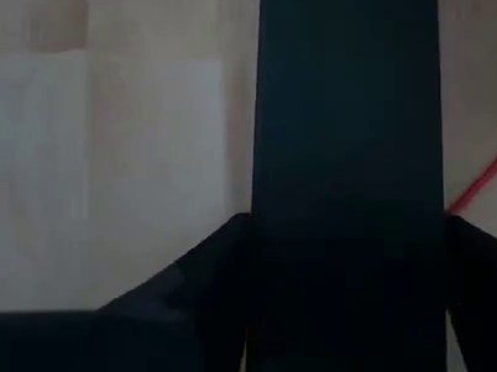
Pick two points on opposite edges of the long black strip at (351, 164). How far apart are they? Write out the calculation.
Real size ≈ 5.0 cm
Opposite edges: (254, 164), (440, 164)
Size in pixels = 440 − 254 = 186 px
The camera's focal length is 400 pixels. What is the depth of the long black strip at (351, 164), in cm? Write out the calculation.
Distance = focal length × real size ÷ size in pixels = 400 × 5.0 ÷ 186 = 10.8 cm
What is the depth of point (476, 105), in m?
0.121
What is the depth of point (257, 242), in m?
0.101
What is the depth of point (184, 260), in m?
0.079
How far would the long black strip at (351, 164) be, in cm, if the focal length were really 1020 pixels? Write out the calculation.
Distance = focal length × real size ÷ size in pixels = 1020 × 5.0 ÷ 186 = 27.4 cm
